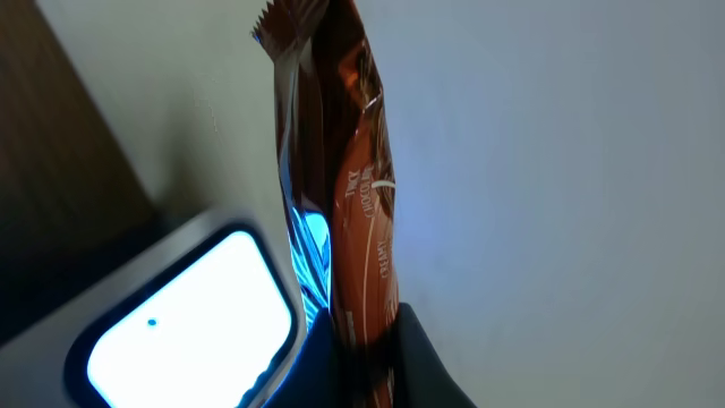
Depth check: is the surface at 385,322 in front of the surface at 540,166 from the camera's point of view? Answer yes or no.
Yes.
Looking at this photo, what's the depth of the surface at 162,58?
By my estimate, the surface at 162,58 is 0.183 m from the camera.
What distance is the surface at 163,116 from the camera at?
By my estimate, the surface at 163,116 is 0.197 m from the camera.
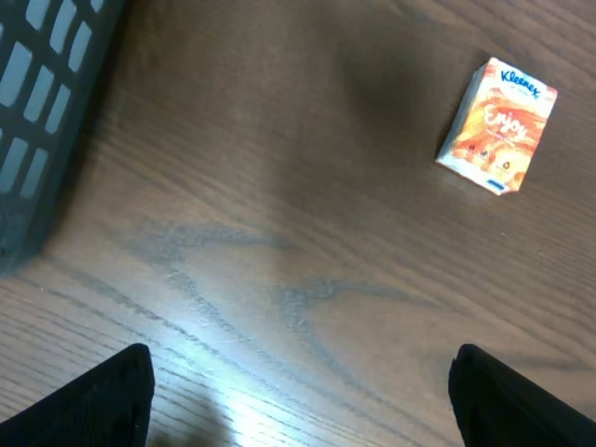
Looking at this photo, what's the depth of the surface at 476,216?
By my estimate, the surface at 476,216 is 0.274 m from the camera.
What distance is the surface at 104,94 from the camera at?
By my estimate, the surface at 104,94 is 0.266 m from the camera.
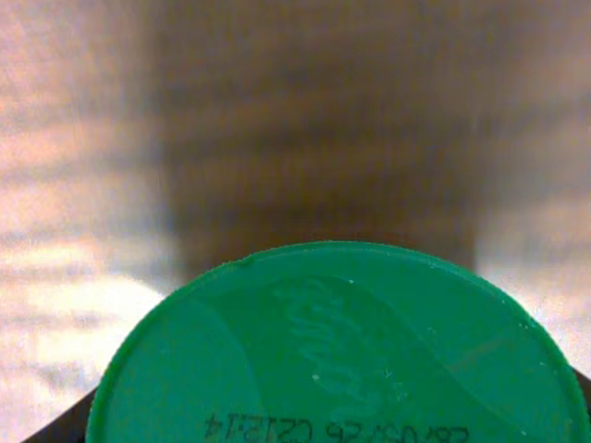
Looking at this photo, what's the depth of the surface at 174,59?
By my estimate, the surface at 174,59 is 0.097 m from the camera.
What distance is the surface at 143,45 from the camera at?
By my estimate, the surface at 143,45 is 0.097 m from the camera.
